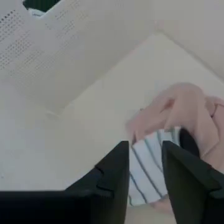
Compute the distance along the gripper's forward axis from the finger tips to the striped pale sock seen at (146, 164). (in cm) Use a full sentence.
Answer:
The remaining forward travel before the fingers are even with the striped pale sock seen at (146, 164) is 13.5 cm.
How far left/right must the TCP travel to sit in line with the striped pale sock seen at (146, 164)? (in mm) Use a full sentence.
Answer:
Lining my fingers up with the striped pale sock seen at (146, 164) takes a sideways move of 16 mm right.
